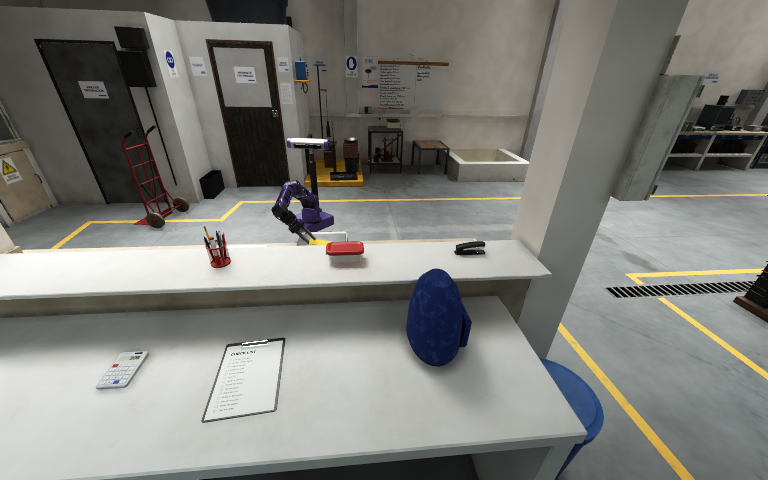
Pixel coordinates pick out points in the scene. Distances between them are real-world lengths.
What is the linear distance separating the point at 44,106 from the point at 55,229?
5.375ft

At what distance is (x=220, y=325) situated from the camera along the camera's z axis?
1.33m

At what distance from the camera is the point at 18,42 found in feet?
12.21

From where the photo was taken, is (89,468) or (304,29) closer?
(89,468)

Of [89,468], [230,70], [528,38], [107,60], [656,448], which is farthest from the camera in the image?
[528,38]

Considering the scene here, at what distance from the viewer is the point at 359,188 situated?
5.66 metres

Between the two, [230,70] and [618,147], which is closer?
[618,147]

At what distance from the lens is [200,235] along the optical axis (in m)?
3.96

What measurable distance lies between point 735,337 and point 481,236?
2.41 meters

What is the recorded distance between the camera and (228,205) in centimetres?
482.9

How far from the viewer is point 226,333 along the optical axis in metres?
1.29

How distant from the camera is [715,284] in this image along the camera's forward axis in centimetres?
330.9

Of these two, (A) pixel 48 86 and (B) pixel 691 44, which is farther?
(B) pixel 691 44

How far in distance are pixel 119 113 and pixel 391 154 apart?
444.4 cm

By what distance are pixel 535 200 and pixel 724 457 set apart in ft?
6.32

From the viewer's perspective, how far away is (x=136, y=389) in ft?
3.47

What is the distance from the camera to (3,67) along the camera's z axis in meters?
3.83

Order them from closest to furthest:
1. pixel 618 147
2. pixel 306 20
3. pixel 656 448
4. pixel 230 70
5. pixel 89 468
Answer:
pixel 89 468
pixel 618 147
pixel 656 448
pixel 230 70
pixel 306 20

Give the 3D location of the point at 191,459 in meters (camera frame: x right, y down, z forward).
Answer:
(-0.546, 0.623, 0.874)

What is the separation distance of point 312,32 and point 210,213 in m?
3.92

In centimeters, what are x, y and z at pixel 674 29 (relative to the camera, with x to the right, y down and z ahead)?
(99.1, -71.8, 105.1)

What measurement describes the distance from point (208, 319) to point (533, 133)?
748.4 cm

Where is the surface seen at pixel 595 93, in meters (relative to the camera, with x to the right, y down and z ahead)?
(0.774, -0.536, 1.127)
